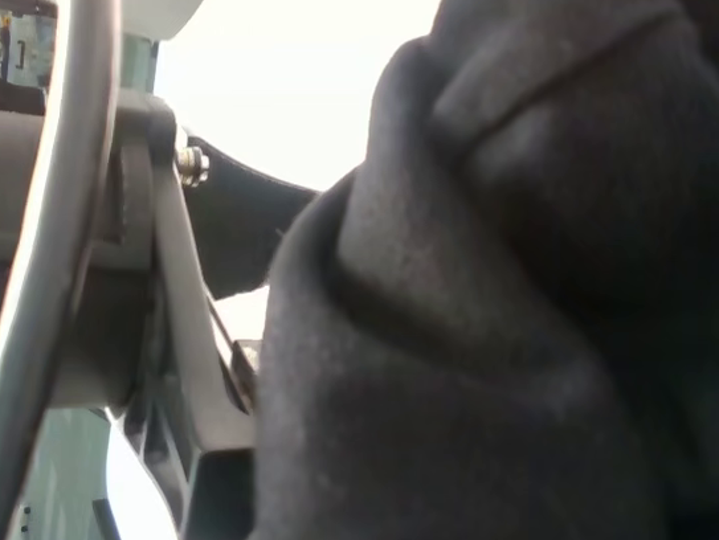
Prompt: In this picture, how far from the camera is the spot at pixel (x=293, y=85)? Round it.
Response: 35 centimeters.

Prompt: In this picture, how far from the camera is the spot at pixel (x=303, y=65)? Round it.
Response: 34 centimeters.

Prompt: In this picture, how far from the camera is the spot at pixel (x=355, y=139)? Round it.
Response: 30 centimeters.

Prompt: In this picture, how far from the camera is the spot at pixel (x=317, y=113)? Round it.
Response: 33 centimeters.

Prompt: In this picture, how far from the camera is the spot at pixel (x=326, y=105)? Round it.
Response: 32 centimeters.

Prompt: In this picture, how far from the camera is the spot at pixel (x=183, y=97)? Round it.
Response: 49 centimeters.

